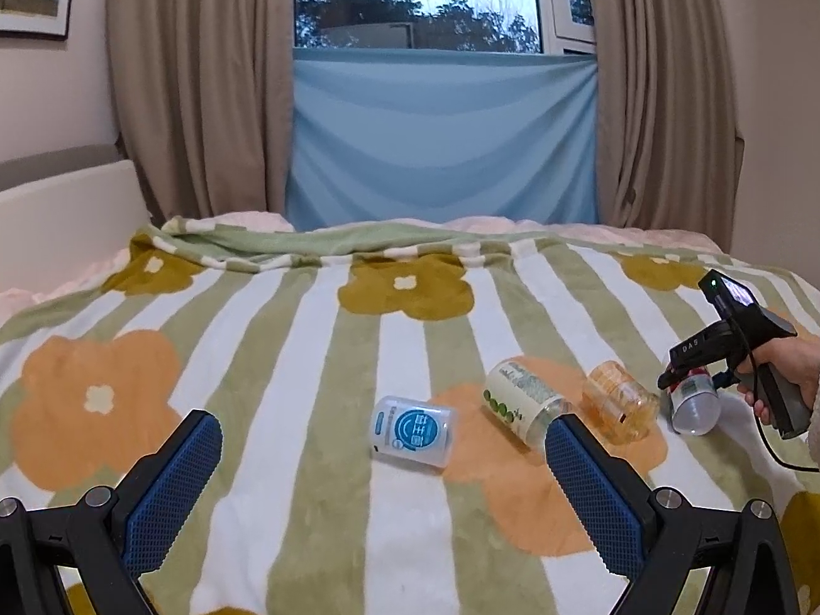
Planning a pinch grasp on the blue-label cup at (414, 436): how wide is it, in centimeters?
about 8 centimeters
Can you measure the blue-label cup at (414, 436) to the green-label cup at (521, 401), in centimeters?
about 12 centimeters
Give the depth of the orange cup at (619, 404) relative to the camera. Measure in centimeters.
about 37 centimeters
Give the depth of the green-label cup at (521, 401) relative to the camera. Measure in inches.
about 16 inches
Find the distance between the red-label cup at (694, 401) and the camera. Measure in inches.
about 13 inches
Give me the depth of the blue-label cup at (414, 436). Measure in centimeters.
about 37 centimeters
